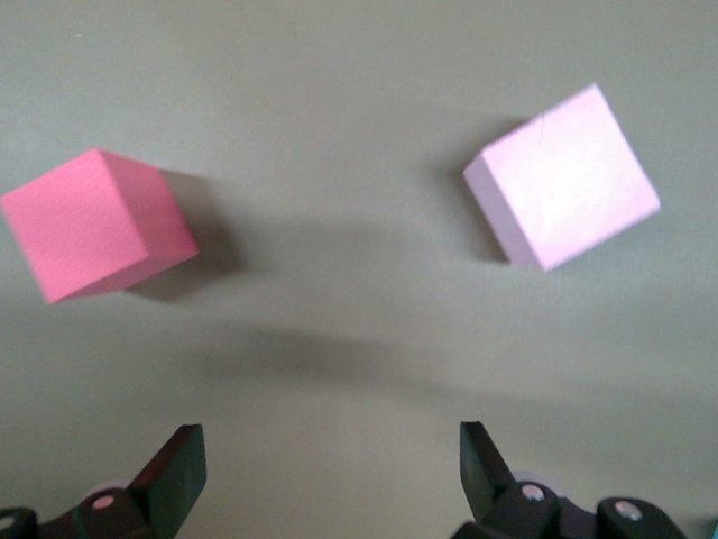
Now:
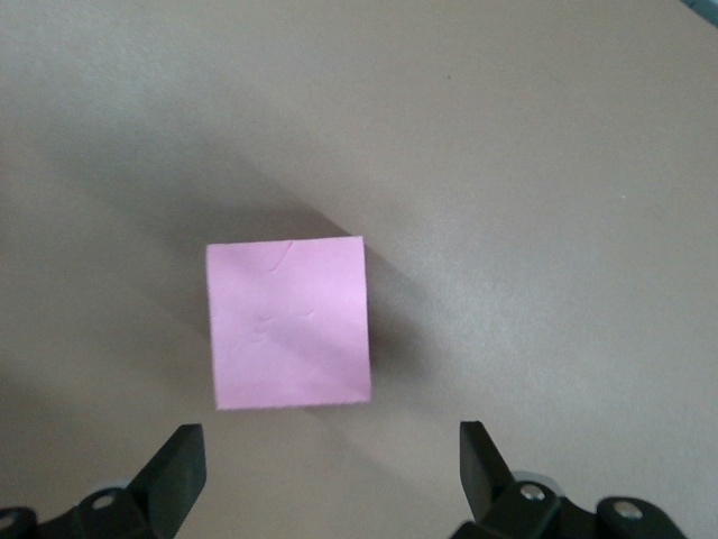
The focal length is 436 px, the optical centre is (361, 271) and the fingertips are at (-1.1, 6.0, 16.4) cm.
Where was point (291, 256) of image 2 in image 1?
[548, 131]
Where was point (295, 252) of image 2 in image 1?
[552, 124]
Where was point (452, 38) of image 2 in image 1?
out of view
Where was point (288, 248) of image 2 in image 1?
[544, 123]
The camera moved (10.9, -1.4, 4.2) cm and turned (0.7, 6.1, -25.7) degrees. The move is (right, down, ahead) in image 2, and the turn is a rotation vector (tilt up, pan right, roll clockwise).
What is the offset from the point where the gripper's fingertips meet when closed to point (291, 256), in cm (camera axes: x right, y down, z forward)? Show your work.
Match in image 1: (548, 131)
Lens distortion: small
With the camera's turn undone = (548, 131) rotated by (-0.7, -6.1, 25.7) degrees = (535, 223)
Shift in x = 535 − 291 = 244 px
Pixels from centre = 535 − 361 = 174 px
Depth = (focal length × move right − pixels from centre × move ahead) / shift = (436 × 10.9 − 174 × 4.2) / 244 = (4752.4 − 730.8) / 244 = 4021.6 / 244 = 16.5 cm
Right of the camera = (x − centre x) × depth / focal length = (291 − 361) × 16.5 / 436 = -2.6 cm
Down from the camera = (y − centre y) × depth / focal length = (256 − 271) × 16.5 / 436 = -0.6 cm
Offset = (right, down, depth) − fingertips = (-2.6, -0.6, 16.5) − (-1.1, 6.0, 16.4) = (-1.5, -6.6, 0.1) cm
Between the fingers? no
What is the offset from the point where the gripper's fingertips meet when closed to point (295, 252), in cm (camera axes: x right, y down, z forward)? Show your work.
Match in image 1: (552, 124)
Lens distortion: small
With the camera's turn undone = (552, 124) rotated by (-0.7, -6.1, 25.7) degrees = (541, 219)
Shift in x = 541 − 295 = 246 px
Pixels from centre = 541 − 361 = 180 px
Depth = (focal length × move right − pixels from centre × move ahead) / shift = (436 × 10.9 − 180 × 4.2) / 246 = (4752.4 − 756) / 246 = 3996.4 / 246 = 16.2 cm
Right of the camera = (x − centre x) × depth / focal length = (295 − 361) × 16.2 / 436 = -2.5 cm
Down from the camera = (y − centre y) × depth / focal length = (252 − 271) × 16.2 / 436 = -0.7 cm
Offset = (right, down, depth) − fingertips = (-2.5, -0.7, 16.2) − (-1.1, 6.0, 16.4) = (-1.4, -6.7, -0.2) cm
Between the fingers? no
